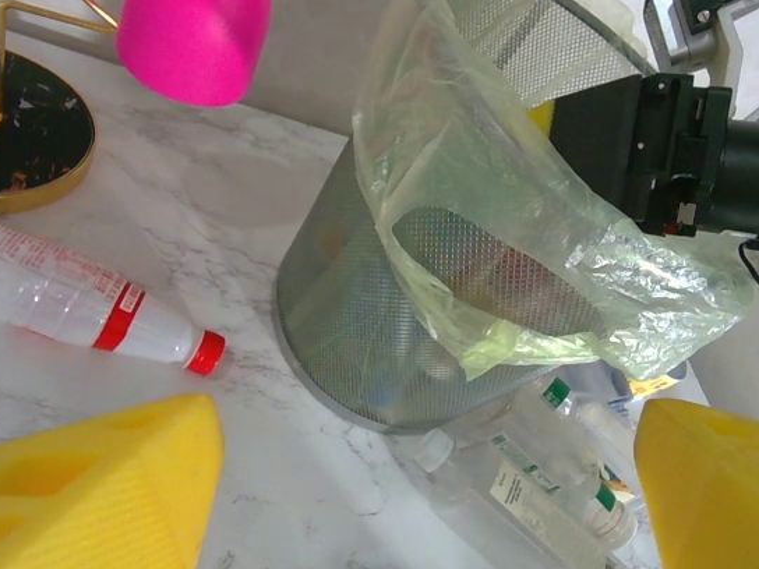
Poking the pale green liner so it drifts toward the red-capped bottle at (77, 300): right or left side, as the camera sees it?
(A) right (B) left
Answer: A
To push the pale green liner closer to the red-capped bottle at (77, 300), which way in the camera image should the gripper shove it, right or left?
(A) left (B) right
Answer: A
